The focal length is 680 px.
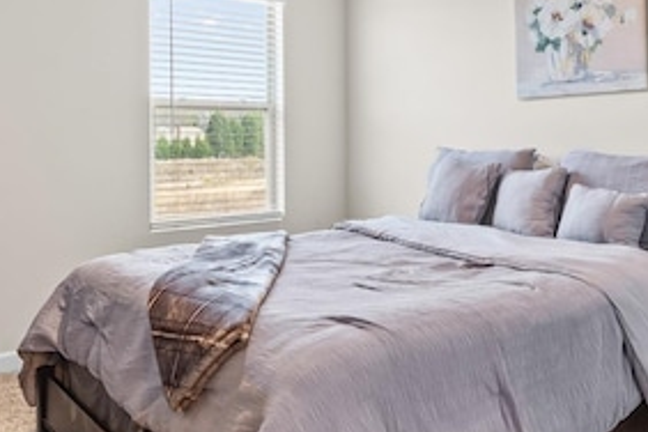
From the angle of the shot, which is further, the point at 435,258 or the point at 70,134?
the point at 70,134

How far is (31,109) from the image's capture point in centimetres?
356

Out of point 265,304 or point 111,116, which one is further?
point 111,116

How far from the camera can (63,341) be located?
7.91 ft

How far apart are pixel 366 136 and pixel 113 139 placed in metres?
1.65

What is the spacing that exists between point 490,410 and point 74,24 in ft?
9.86

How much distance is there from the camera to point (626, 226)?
263 centimetres

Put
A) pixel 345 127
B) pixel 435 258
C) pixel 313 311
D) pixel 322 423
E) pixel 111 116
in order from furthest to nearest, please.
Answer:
1. pixel 345 127
2. pixel 111 116
3. pixel 435 258
4. pixel 313 311
5. pixel 322 423

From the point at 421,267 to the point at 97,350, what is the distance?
3.48 feet

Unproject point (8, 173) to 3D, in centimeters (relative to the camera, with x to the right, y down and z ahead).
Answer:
(-158, -23, 353)

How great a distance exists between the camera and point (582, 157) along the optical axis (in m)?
3.07

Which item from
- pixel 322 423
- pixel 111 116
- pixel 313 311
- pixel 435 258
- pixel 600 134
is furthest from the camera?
pixel 111 116

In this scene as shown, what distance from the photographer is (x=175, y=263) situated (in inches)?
92.7

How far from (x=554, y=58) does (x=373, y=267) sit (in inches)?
65.7

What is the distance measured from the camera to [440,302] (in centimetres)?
182

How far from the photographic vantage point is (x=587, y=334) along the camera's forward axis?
193 cm

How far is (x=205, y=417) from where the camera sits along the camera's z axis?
164 cm

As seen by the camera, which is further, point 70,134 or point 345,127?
point 345,127

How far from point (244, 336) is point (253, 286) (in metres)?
0.35

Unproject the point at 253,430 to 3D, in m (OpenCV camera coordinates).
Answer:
(-0.14, 0.44, 1.49)

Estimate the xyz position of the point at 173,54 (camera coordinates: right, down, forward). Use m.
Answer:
(-0.88, -0.97, 4.00)

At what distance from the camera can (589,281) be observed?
207cm

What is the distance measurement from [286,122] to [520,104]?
63.0 inches
